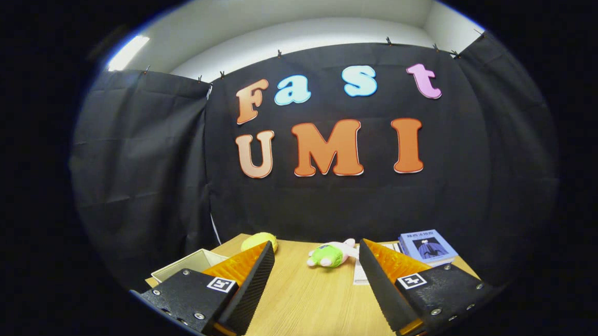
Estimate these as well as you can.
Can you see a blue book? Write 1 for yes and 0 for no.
1
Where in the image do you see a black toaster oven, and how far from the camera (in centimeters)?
There isn't a black toaster oven in this view.
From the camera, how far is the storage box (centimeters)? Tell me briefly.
It's 36.7 cm away.
